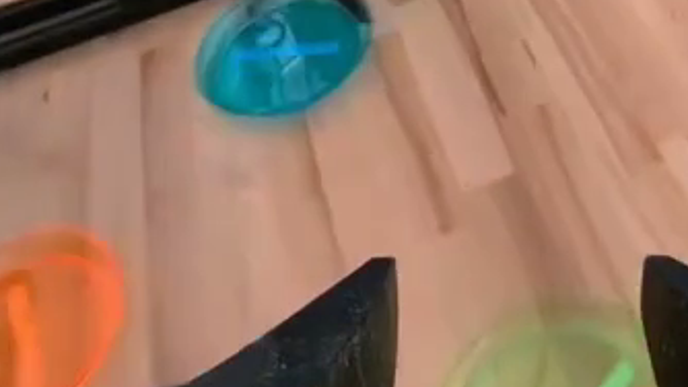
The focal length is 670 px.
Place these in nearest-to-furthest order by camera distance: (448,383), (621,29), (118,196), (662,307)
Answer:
(662,307) → (448,383) → (621,29) → (118,196)

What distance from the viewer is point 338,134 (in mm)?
525

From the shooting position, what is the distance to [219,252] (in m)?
0.502

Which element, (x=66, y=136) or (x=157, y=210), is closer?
(x=157, y=210)

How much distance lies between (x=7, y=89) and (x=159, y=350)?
33.8 centimetres

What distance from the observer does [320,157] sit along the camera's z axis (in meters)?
0.519

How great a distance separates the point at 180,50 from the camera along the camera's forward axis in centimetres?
63.3

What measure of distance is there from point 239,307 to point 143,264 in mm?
90

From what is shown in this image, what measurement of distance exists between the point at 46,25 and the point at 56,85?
7.2 cm

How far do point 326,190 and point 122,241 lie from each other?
0.157 m

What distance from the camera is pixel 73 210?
0.566 metres

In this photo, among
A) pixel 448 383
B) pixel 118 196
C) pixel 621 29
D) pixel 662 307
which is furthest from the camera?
pixel 118 196

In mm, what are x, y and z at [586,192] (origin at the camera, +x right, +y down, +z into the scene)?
(163, 0, 433)

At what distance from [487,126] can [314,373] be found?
43.8 cm

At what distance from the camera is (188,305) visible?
1.595ft

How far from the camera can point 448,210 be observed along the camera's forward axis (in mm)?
460

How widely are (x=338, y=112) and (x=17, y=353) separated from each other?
11.01 inches

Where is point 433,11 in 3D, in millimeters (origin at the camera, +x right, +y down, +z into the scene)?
(78, -157, 567)

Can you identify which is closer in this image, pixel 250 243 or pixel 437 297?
pixel 437 297

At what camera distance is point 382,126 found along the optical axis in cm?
51.7

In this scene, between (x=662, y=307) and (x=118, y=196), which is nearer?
(x=662, y=307)

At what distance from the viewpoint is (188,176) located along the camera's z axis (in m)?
0.549

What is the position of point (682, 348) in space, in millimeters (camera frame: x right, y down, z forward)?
(46, 21, 85)
